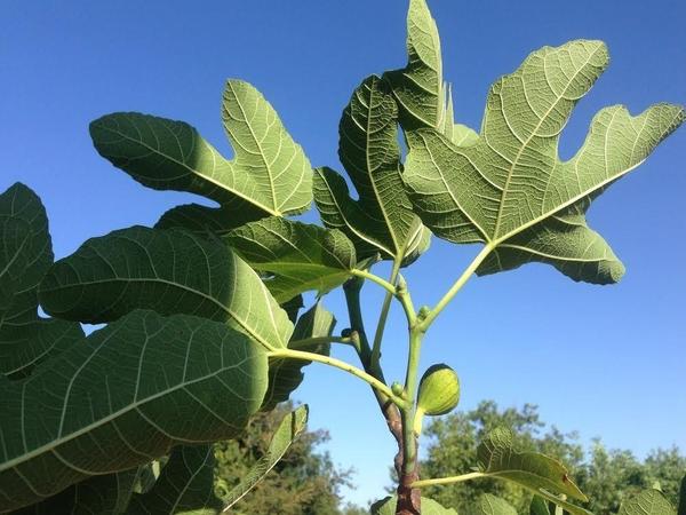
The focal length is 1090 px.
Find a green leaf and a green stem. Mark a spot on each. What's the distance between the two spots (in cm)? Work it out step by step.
Green leaf: at (532, 168), depth ≈ 73.7 cm
Green stem: at (411, 397), depth ≈ 71.6 cm
Offset across the image ≈ 17.4 cm
Depth offset = 73.7 - 71.6 = 2.1 cm
Straight-line distance = √(offset across the image² + depth offset²) = √(17.4² + 2.1²) = 17.5 cm
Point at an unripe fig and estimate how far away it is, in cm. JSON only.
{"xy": [438, 390], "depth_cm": 71.6}
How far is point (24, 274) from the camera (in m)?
0.672
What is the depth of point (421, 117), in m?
0.722
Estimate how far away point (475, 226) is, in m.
0.751
